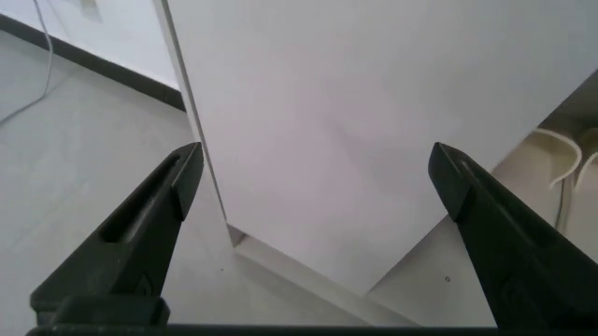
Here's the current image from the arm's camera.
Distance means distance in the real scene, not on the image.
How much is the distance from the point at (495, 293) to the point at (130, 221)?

10.9 centimeters.

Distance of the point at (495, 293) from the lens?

8.9 centimeters.

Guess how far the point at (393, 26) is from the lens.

18.4 centimeters.

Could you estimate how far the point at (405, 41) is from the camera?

18.7 centimeters.

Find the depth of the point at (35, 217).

68.3 centimeters.

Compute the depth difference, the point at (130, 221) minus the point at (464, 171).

-2.1 centimeters.

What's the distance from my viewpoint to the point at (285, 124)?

29.0 centimeters.

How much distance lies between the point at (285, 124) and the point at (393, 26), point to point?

13.5 centimeters.

